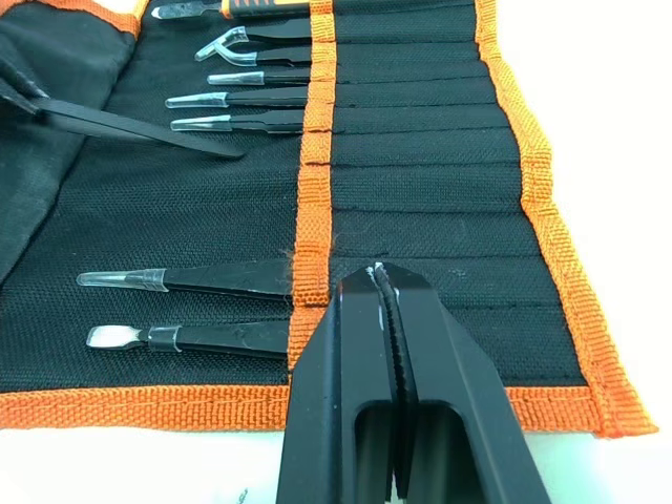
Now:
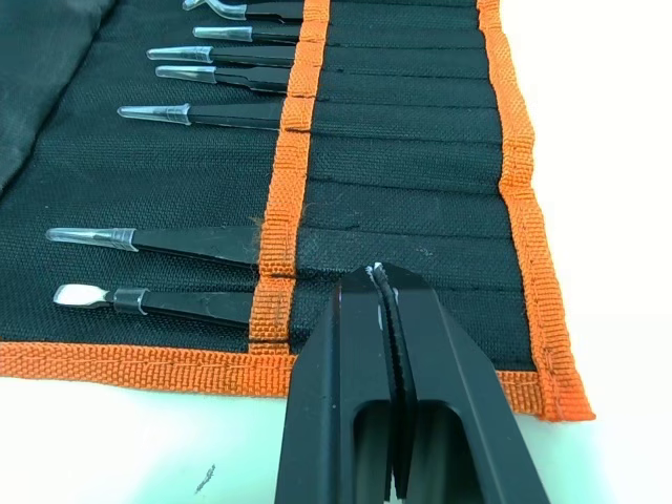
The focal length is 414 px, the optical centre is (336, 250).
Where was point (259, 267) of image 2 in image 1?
[293, 298]
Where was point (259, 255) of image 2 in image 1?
[293, 286]
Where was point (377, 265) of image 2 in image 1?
on the gripper
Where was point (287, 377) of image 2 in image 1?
hidden
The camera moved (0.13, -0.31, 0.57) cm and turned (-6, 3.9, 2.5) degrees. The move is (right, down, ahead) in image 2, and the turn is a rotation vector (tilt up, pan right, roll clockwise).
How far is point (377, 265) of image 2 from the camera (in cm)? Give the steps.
In image 1: it moves with the camera, so can't triangulate
Depth by eye: about 9.2 cm
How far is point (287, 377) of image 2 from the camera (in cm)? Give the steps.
In image 1: hidden, so can't triangulate
Depth by eye: about 9.2 cm
